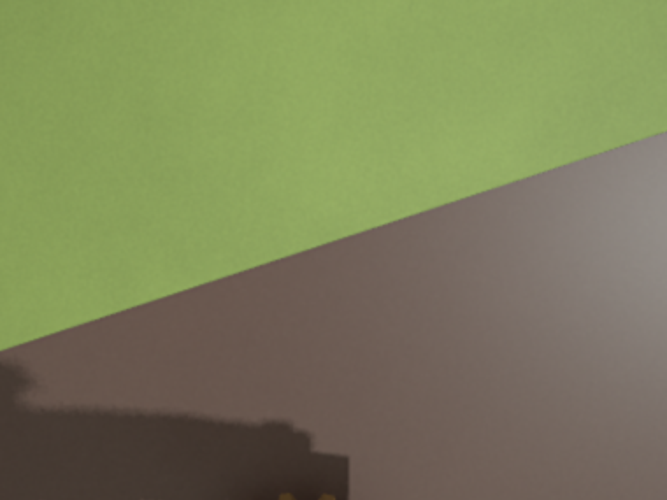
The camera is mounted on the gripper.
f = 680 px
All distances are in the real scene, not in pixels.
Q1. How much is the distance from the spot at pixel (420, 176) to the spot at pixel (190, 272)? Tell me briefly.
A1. Straight line: 0.047 m.

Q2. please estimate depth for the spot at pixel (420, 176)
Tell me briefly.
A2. That's 0.128 m.

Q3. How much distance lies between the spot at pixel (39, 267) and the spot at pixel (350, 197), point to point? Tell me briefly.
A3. About 0.060 m.

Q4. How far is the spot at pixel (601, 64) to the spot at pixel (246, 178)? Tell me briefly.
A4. Straight line: 0.067 m.

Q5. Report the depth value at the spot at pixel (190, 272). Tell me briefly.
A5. I'd say 0.128 m.

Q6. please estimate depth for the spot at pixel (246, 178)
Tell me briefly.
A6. About 0.125 m.

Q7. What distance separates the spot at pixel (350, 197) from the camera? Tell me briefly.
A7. The camera is 0.128 m from the spot at pixel (350, 197).

